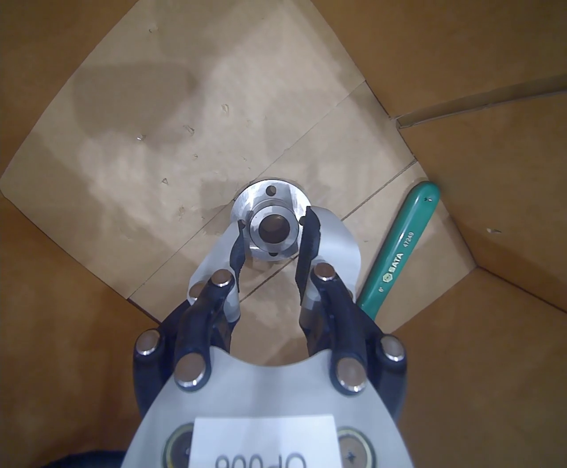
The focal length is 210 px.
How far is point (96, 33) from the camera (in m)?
0.103
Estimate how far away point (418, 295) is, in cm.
17.3
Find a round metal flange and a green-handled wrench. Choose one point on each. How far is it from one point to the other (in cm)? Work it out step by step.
Round metal flange: at (272, 207), depth ≈ 13.4 cm
Green-handled wrench: at (416, 212), depth ≈ 14.2 cm
Gap across the image ≈ 9.9 cm
Depth gap = 14.2 - 13.4 = 0.8 cm
Straight-line distance = √(gap across the image² + depth gap²) = √(9.9² + 0.8²) = 9.9 cm
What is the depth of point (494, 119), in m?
0.078
